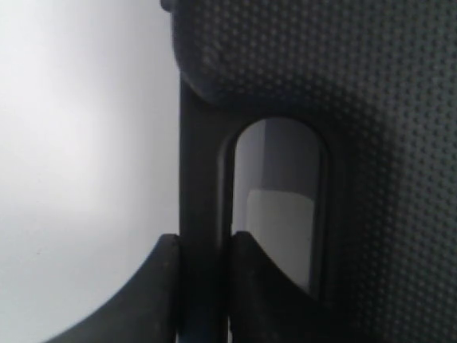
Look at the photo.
TCP correction for the dotted case shell located at <346, 96>: 2.8 centimeters to the right, 5.8 centimeters up.
the dotted case shell located at <346, 96> depth estimate: 8.1 centimeters.
